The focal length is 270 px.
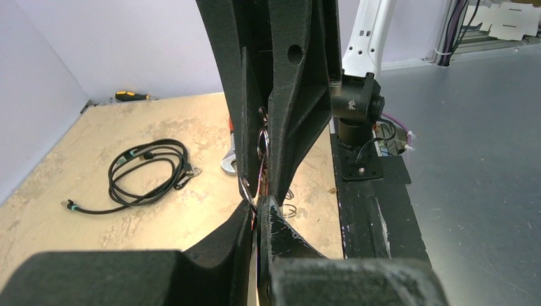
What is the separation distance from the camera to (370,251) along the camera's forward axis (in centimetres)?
39.2

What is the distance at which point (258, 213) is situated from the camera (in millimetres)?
127

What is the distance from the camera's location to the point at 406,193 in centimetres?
44.5

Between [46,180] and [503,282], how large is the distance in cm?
86.1

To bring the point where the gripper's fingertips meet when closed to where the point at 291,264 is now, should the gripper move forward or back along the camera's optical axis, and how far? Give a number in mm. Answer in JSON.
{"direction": "back", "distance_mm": 115}

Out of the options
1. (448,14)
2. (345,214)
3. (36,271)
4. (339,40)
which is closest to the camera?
(36,271)

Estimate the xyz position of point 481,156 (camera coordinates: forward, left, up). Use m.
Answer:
(0.472, -0.360, -0.002)

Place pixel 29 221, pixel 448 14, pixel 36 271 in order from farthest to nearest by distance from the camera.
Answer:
pixel 448 14 → pixel 29 221 → pixel 36 271

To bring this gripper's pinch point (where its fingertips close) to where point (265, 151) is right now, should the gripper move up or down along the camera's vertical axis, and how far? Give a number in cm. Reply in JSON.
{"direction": "up", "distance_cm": 2.6}

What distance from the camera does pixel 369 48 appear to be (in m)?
0.421

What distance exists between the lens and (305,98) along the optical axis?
161 mm

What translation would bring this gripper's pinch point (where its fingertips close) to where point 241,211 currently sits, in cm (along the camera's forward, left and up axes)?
(-3.1, 0.6, 0.0)

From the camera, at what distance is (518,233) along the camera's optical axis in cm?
37.5

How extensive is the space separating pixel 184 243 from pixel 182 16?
54.4 cm

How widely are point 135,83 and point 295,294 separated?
0.935 meters

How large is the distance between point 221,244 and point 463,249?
1.348 ft

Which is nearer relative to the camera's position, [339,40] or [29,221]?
[339,40]

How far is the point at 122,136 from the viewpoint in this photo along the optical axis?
0.690m

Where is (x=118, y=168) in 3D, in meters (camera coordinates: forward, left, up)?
(0.576, 0.329, -0.028)

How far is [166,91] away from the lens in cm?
84.2

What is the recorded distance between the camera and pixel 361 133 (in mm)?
482

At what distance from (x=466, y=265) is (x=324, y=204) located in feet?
0.684

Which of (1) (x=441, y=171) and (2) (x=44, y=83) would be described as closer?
(1) (x=441, y=171)

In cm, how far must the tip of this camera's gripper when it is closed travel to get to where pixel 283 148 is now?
3.1

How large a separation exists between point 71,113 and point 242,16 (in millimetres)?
893

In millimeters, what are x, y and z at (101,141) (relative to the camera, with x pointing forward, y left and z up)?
(693, 441, 36)

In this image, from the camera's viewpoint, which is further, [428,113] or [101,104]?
[101,104]
